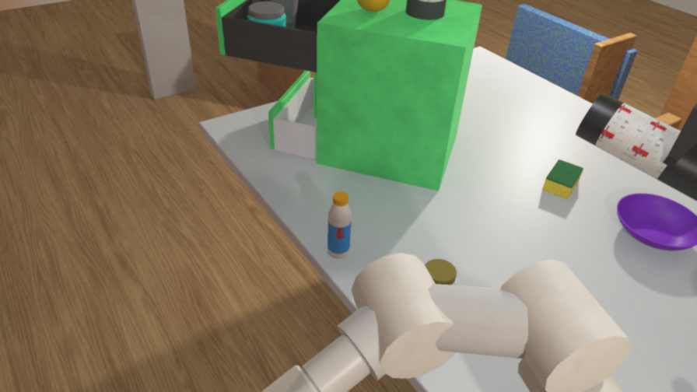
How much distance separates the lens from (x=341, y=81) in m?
1.225

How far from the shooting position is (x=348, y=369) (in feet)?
1.925

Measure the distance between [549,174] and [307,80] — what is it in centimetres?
69.4

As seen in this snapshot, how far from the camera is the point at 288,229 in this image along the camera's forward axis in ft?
3.917

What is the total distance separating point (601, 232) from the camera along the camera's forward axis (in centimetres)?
122.6

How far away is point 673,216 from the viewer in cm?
125.2

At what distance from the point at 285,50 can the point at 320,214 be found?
1.242ft

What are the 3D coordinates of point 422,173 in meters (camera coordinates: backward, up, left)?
(-1.304, 0.055, -0.176)

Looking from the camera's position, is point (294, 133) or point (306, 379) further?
point (294, 133)

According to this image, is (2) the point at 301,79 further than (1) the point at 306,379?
Yes

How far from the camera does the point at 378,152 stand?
1.309 meters

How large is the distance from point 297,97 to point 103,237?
1297mm

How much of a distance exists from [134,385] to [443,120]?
1.322 m

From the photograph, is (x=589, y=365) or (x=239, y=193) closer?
(x=589, y=365)

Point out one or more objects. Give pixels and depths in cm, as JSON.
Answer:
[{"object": "bowl", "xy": [658, 222], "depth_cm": 125.7}, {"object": "bottle", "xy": [339, 226], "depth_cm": 107.0}, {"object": "sponge", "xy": [562, 179], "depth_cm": 131.2}]

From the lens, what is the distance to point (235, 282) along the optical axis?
6.997 feet

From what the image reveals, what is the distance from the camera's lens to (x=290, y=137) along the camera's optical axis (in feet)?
4.518

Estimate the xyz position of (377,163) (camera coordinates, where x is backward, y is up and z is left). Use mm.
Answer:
(-1329, 79, -71)
